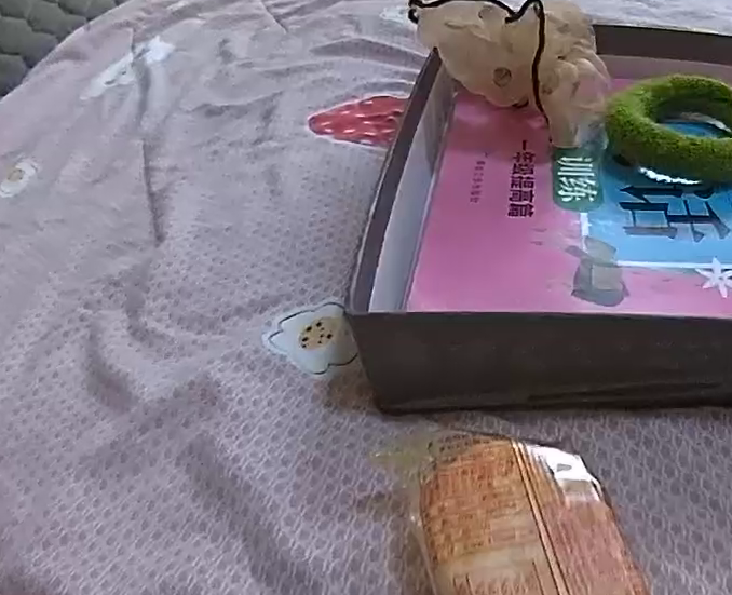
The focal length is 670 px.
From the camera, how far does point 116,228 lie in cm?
29.7

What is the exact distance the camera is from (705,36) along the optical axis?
0.307 meters

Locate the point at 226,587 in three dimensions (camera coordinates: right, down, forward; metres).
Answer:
(-0.036, 0.066, 0.148)

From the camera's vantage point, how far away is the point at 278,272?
0.247m

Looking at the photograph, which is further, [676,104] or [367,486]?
[676,104]

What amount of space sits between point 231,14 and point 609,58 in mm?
336

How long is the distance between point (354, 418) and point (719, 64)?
0.277 meters

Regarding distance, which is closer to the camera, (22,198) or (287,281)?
(287,281)

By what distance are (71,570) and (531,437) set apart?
0.131 metres

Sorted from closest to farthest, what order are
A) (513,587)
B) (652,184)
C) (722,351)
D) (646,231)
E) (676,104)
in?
(513,587), (722,351), (646,231), (652,184), (676,104)

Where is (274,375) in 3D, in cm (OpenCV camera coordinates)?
(-2.8, 2.3, 20.5)

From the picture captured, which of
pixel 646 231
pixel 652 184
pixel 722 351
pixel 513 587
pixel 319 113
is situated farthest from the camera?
pixel 319 113

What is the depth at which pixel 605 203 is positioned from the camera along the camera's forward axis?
244mm

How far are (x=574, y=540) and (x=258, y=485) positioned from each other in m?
0.087

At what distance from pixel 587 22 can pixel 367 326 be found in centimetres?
20.7

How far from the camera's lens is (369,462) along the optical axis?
0.173 meters

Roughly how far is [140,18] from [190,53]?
16.8 cm

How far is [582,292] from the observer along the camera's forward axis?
8.15 inches

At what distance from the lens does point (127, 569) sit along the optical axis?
6.13 inches

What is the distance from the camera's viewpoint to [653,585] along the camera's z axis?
0.426ft

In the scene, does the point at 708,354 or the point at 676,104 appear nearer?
the point at 708,354

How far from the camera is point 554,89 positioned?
260 millimetres

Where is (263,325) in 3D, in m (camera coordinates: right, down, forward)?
(-0.034, 0.008, 0.224)
